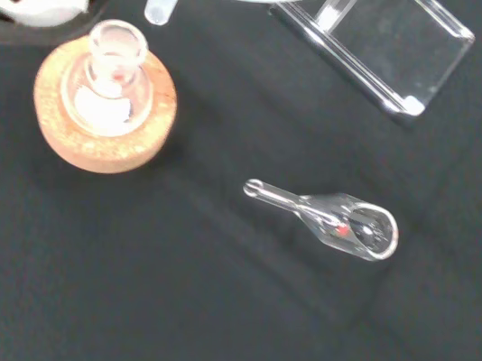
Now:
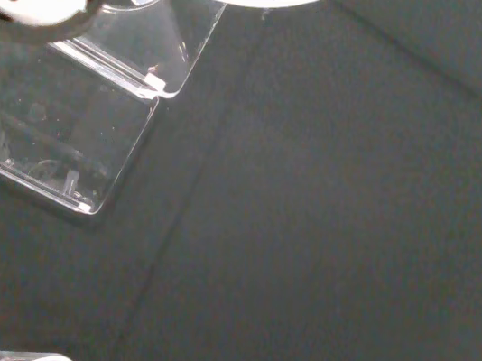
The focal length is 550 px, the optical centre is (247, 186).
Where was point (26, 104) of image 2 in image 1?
[375, 18]
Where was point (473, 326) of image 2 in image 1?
out of view
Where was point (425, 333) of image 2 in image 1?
out of view
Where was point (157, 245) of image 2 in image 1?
[456, 157]
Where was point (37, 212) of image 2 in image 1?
[371, 102]
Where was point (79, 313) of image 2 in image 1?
[392, 191]
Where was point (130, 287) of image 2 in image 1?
[431, 183]
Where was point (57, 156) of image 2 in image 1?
[391, 64]
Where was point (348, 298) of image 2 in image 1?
out of view
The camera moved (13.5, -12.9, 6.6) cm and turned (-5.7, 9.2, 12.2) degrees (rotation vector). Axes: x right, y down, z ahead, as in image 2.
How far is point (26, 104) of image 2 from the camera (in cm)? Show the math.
Match in image 1: (375, 18)
Lens distortion: small
Without the rotation = (375, 18) rotated by (5.7, -9.2, -12.2) degrees = (244, -54)
Parallax in x = 244 - 26 = 218 px
Pixels from centre = 244 - 247 = -3 px
Depth = (focal length * move right - pixels from centre * move ahead) / parallax = (550 * 13.5 - (-3) * 6.6) / 218 = (7425 - (-19.8)) / 218 = 7444.8 / 218 = 34.2 cm
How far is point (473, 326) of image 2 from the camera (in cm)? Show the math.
Match in image 1: out of view, so can't triangulate
Estimated depth ~ 45.1 cm
